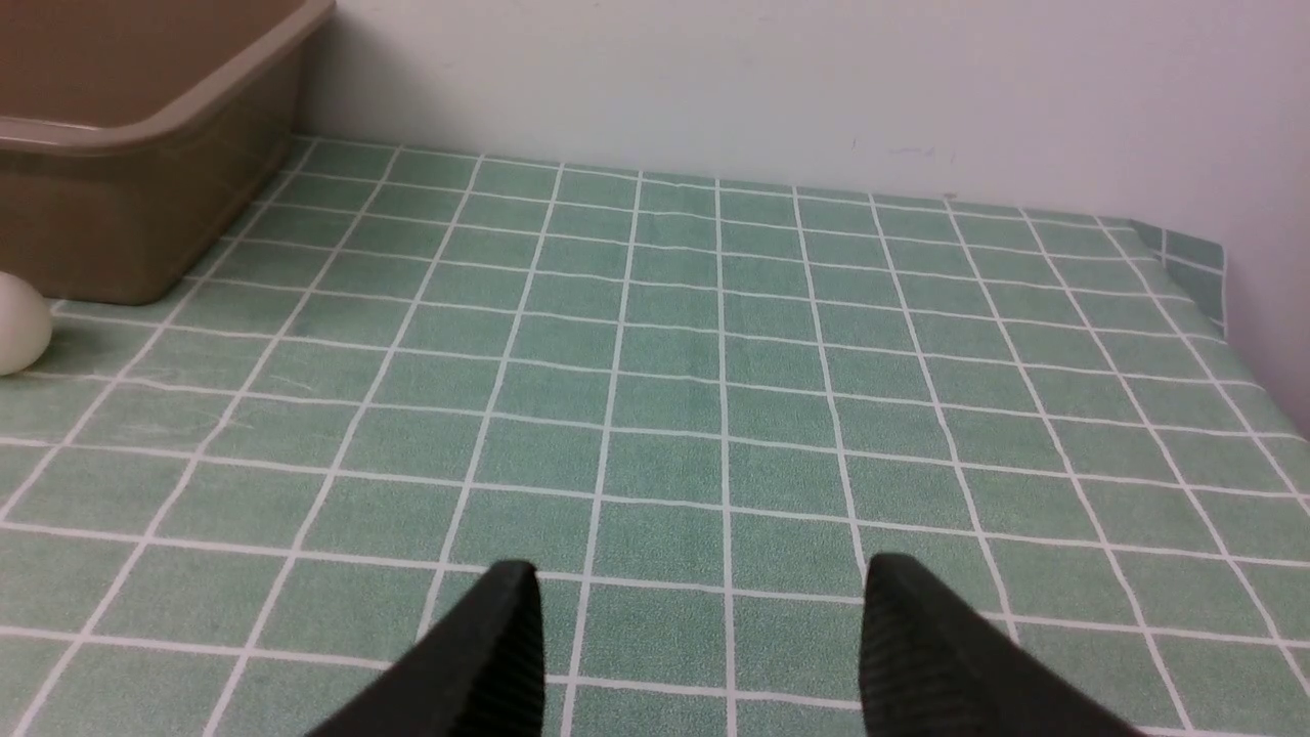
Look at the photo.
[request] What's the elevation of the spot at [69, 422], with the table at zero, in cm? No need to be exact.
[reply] Its height is 0 cm.
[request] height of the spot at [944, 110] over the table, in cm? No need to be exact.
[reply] It's 6 cm up.
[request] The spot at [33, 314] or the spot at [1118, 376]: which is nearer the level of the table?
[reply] It's the spot at [1118, 376].
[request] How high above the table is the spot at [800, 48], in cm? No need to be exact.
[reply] Its height is 8 cm.
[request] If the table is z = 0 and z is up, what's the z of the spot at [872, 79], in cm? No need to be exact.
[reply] It's 7 cm up.
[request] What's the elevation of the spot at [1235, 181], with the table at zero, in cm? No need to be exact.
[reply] Its height is 3 cm.
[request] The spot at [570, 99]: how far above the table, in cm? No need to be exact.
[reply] Its height is 4 cm.
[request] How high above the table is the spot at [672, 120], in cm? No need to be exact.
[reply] It's 3 cm up.
